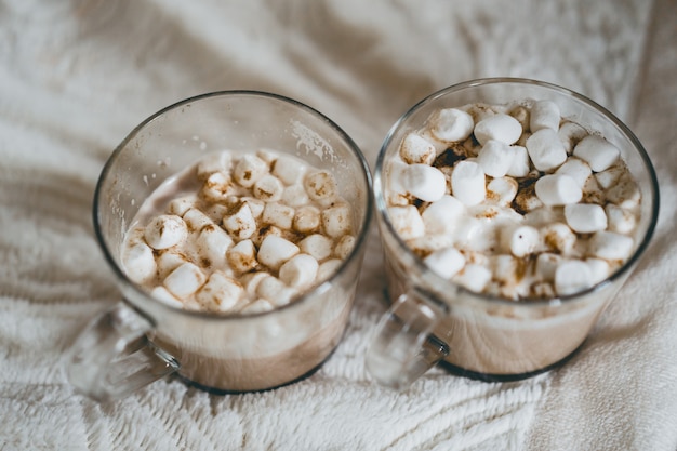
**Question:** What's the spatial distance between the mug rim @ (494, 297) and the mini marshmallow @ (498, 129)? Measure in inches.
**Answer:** Around 2.6 in, point to point.

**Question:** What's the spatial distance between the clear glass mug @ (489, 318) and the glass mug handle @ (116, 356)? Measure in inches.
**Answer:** Around 4.3 in, point to point.

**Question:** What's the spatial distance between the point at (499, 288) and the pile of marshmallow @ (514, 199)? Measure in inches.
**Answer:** Around 1.6 in, point to point.

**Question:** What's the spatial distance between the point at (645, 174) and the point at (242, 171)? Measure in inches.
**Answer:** Around 5.2 in, point to point.

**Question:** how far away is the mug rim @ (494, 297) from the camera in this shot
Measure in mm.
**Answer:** Looks like 336 mm.

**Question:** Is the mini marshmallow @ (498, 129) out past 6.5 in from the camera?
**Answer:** yes

